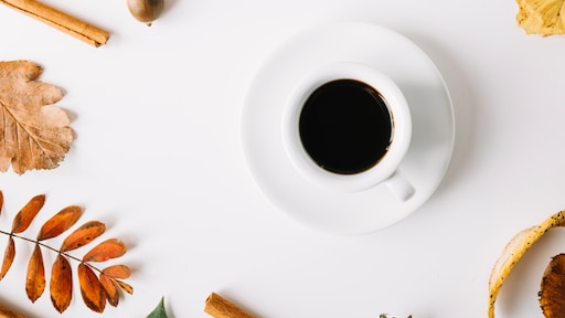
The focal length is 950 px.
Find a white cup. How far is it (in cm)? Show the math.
Location: (349, 129)
Edges: (301, 80), (411, 197)
Size in the image = √((411 - 301)² + (197 - 80)²) = 161 px
True size ≈ 10.1 cm
Distance = focal length · true size / size in the image = 950 · 10.1 / 161 = 59.6 cm
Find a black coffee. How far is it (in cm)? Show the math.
Location: (345, 126)
Edges: (329, 82), (362, 170)
Size in the image = √((362 - 329)² + (170 - 82)²) = 94 px
True size ≈ 6.0 cm
Distance = focal length · true size / size in the image = 950 · 6.0 / 94 = 60.6 cm
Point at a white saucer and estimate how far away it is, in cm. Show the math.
Location: (382, 60)
Edges: (256, 179), (439, 75)
Size in the image = √((439 - 256)² + (179 - 75)²) = 210 px
True size ≈ 13.8 cm
Distance = focal length · true size / size in the image = 950 · 13.8 / 210 = 62.4 cm
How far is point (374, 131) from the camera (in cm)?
61.0
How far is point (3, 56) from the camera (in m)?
0.653
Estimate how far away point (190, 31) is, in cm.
64.8
